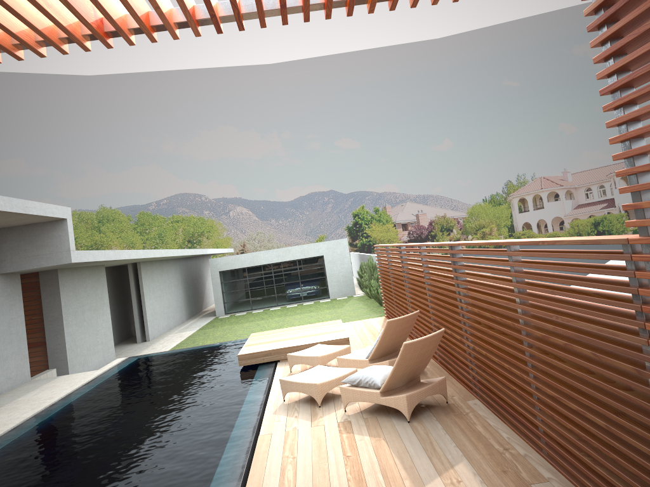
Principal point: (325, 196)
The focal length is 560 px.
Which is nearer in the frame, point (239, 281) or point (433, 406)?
point (433, 406)

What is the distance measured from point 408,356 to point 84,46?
14.6ft

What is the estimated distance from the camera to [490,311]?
5442mm

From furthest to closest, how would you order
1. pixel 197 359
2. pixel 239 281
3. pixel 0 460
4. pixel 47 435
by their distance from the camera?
pixel 239 281
pixel 197 359
pixel 47 435
pixel 0 460

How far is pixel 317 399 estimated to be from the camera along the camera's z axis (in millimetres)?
6813

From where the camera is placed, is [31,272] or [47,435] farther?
[31,272]

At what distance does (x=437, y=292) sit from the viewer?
25.6ft

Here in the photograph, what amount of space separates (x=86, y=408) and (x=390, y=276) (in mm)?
6241

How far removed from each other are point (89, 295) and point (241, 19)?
49.5 feet

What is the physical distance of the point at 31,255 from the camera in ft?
37.7

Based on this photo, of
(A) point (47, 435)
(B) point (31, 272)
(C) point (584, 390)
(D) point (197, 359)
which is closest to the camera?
(C) point (584, 390)

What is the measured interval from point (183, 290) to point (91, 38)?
85.4 ft

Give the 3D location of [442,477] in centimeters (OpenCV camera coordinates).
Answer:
(92, 220, 438)

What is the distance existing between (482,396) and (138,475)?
358cm

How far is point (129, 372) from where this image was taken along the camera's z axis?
444 inches

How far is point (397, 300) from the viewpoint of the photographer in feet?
36.4

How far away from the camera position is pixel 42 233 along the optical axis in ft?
37.9

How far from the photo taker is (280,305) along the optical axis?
2719 centimetres

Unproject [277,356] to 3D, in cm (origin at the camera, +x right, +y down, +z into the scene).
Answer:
(-84, 283, 995)

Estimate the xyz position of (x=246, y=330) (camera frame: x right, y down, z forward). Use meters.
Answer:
(-2.80, 4.77, 20.00)

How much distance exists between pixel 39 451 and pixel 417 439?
4.64m

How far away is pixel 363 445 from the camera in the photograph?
5330 millimetres
